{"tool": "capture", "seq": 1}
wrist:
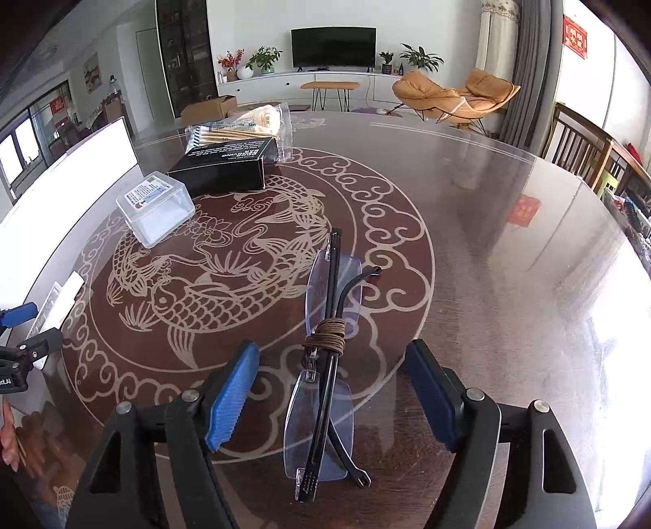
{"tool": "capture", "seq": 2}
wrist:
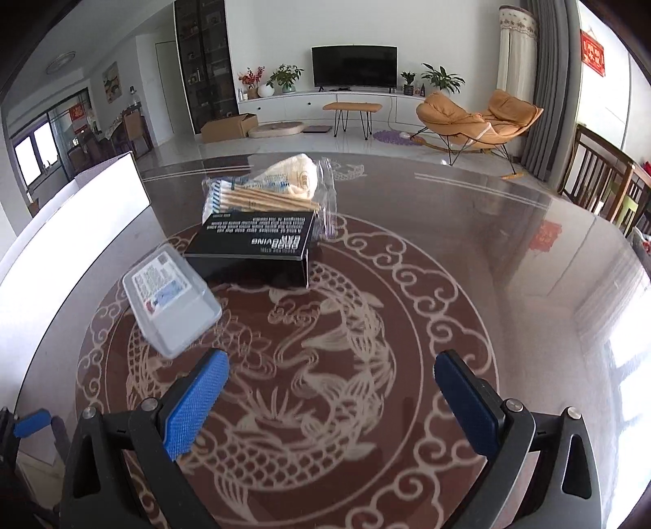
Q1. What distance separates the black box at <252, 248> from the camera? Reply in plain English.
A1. The camera is separated from the black box at <252, 248> by 17.5 centimetres.

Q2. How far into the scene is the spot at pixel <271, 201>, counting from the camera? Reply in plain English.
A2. In this image, the depth of the spot at pixel <271, 201> is roughly 22.5 centimetres.

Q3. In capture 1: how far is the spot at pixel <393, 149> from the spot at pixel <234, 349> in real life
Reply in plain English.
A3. The estimated distance from the spot at pixel <393, 149> to the spot at pixel <234, 349> is 28.9 centimetres.

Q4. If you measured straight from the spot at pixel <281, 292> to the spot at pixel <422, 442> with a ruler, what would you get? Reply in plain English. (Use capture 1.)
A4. The direct distance between the spot at pixel <281, 292> and the spot at pixel <422, 442> works out to 11.5 centimetres.

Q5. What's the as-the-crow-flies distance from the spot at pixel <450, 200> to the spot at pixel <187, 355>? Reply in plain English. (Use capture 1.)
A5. distance from the spot at pixel <450, 200> to the spot at pixel <187, 355> is roughly 24.8 centimetres

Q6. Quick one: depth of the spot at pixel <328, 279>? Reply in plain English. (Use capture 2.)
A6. The camera sees the spot at pixel <328, 279> at a depth of 19.8 centimetres.

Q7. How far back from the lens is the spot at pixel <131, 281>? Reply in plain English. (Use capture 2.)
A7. Relative to the camera, the spot at pixel <131, 281> sits at a depth of 16.3 centimetres.

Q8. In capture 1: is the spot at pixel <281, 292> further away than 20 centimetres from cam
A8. No

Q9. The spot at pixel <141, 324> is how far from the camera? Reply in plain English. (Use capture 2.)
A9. The range from the camera to the spot at pixel <141, 324> is 13.4 centimetres.

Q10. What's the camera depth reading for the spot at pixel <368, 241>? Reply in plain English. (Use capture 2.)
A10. The distance from the camera to the spot at pixel <368, 241> is 22.8 centimetres.

